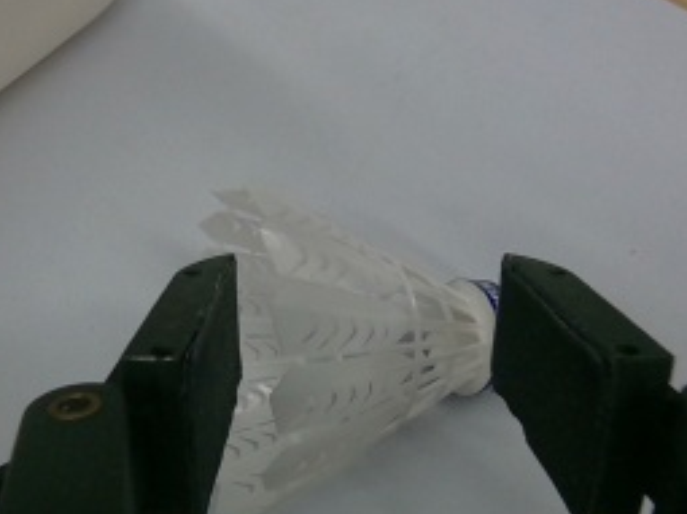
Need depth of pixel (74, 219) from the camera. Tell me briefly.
15.1 cm or so.
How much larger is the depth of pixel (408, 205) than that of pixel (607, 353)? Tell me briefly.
9.5 cm.
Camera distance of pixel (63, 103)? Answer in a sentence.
It's roughly 16.6 cm from the lens.
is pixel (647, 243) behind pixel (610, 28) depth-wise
No
